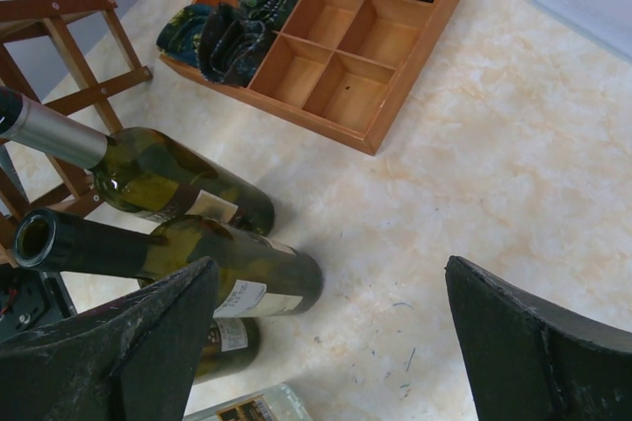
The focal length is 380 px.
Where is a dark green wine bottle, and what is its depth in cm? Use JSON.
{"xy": [157, 180], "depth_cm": 30.3}
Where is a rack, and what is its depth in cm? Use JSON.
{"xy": [7, 21], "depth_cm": 40.8}
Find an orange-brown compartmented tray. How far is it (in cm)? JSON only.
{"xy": [335, 76], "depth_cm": 45.6}
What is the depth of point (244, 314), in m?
0.309
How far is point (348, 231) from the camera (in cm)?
43.6
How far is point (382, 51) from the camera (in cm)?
47.1
